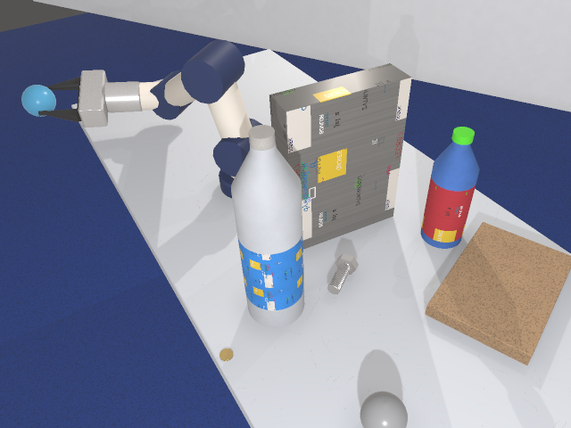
The box at x=501, y=291 is it farther from camera than point x=229, y=115?
Answer:
no
As seen in the photo, which lies farther from the camera: the ball at x=38, y=99 or the bottle at x=269, y=231?
Answer:
the ball
Report the depth value at point x=472, y=182. (Unit: centimeters)
Answer:
76.8 cm
What's the as-the-crow-flies distance from the ball at x=38, y=99 to point x=472, y=182, in centimeters?
Answer:
86.9 cm
Roughly how far is the box at x=501, y=291 from the bottle at x=269, y=231 in the actual scene, in centimeters?
Answer:
37.9 cm
